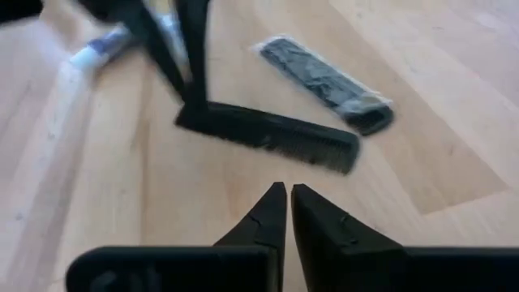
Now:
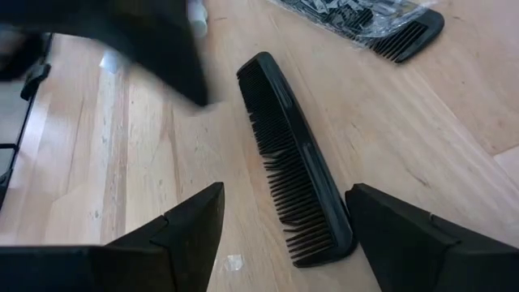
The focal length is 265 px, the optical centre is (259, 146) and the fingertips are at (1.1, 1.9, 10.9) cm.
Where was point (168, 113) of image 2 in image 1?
[143, 125]
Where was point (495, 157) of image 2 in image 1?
[424, 216]
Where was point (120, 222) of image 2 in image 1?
[55, 230]
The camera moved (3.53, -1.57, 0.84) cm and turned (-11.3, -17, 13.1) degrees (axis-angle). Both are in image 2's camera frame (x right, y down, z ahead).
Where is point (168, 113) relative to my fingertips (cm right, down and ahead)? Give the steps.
In image 1: (143, 125)
Lens distortion: small
With the camera's turn undone = (143, 125) rotated by (11.3, 17, -13.1) degrees = (219, 92)
Parallax in x = 219 - 168 = 51 px
Pixels from centre = 219 - 259 = -40 px
Depth = (focal length × move right - pixels from centre × move ahead) / parallax = (265 × 3.53 - (-40) × 0.84) / 51 = (935.45 - (-33.6)) / 51 = 969.05 / 51 = 19.0 cm
Right of the camera = (x - centre x) × depth / focal length = (168 - 259) × 19.0 / 265 = -6.5 cm
Down from the camera = (y - centre y) × depth / focal length = (113 - 146) × 19.0 / 265 = -2.4 cm
Offset = (right, down, depth) - fingertips = (-6.5, -2.4, 19.0) - (1.1, 1.9, 10.9) = (-7.6, -4.3, 8.1) cm
Would closing now pinch that exact spot? no
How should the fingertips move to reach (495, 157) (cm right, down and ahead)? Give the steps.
In image 1: (424, 216)
Lens distortion: small
With the camera's turn undone = (424, 216) rotated by (11.3, 17, -13.1) degrees = (566, 115)
Parallax in x = 566 - 495 = 71 px
Pixels from centre = 566 - 259 = 307 px
Depth = (focal length × move right - pixels from centre × move ahead) / parallax = (265 × 3.53 - 307 × 0.84) / 71 = (935.45 - 257.88) / 71 = 677.57 / 71 = 9.5 cm
Right of the camera = (x - centre x) × depth / focal length = (495 - 259) × 9.5 / 265 = 8.5 cm
Down from the camera = (y - centre y) × depth / focal length = (157 - 146) × 9.5 / 265 = 0.4 cm
Offset = (right, down, depth) - fingertips = (8.5, 0.4, 9.5) - (1.1, 1.9, 10.9) = (7.4, -1.5, -1.4) cm
Would closing now pinch that exact spot? no
